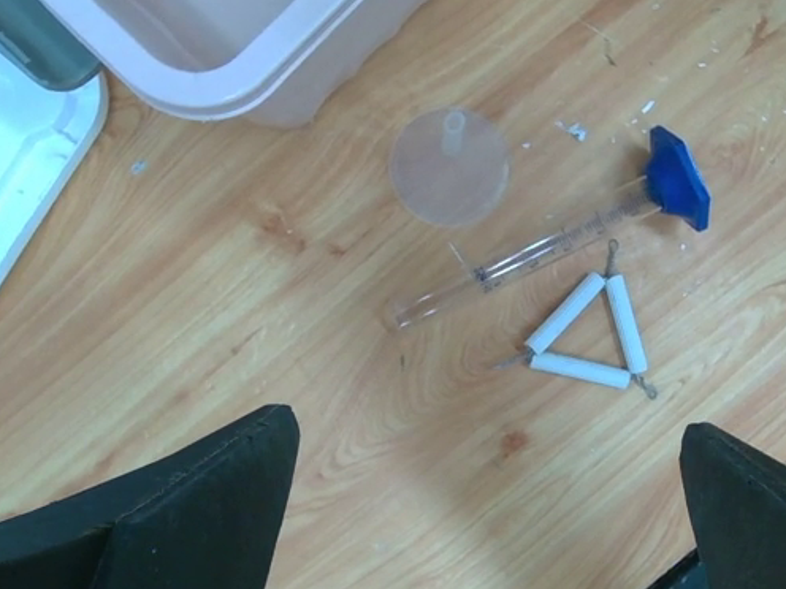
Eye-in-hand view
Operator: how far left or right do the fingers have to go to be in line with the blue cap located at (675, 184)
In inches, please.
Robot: Looks like 3.5 in to the right.
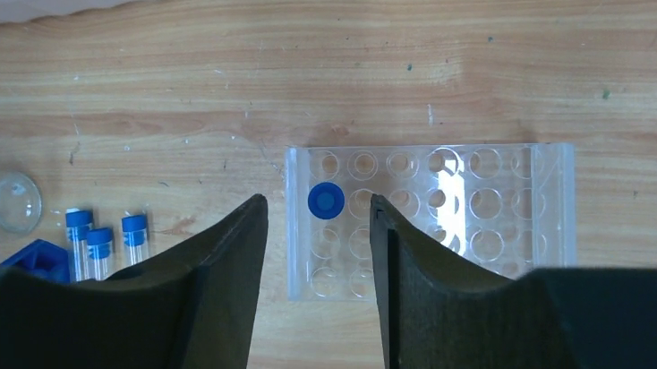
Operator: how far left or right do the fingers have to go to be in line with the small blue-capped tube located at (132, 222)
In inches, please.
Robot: Looks like 4.4 in to the left.
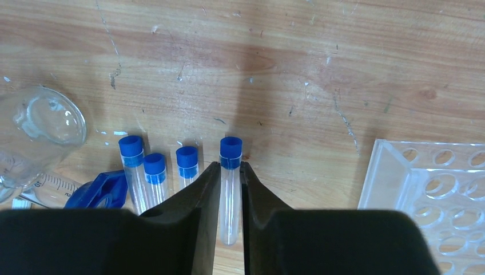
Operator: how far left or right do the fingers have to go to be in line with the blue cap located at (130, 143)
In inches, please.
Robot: Looks like 2.3 in to the left.
